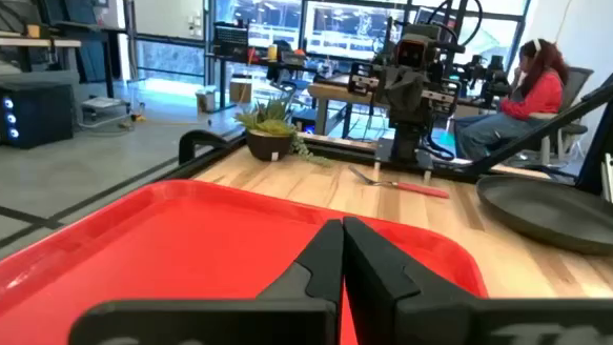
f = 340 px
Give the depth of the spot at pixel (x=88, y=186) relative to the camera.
2162 mm

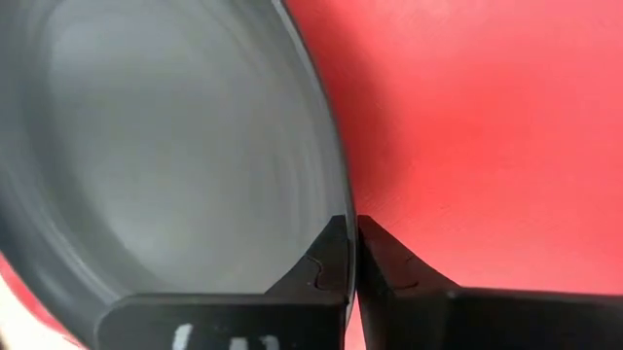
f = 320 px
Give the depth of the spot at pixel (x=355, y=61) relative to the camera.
117 mm

